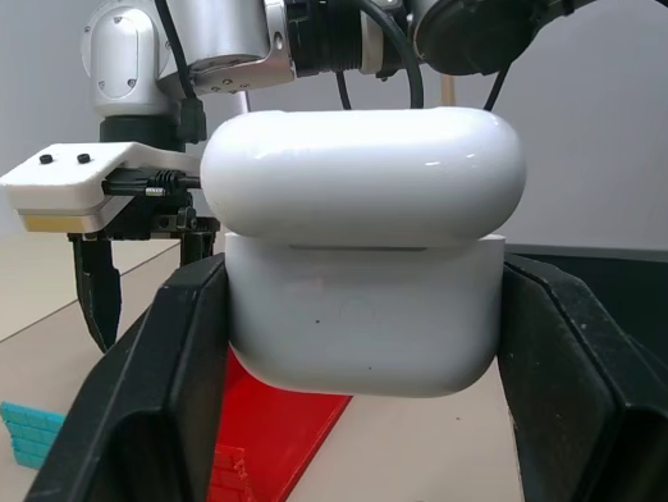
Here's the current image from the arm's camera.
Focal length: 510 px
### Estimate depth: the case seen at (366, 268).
about 9 cm

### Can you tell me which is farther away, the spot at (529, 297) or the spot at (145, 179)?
the spot at (145, 179)

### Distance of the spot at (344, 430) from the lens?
about 28 cm

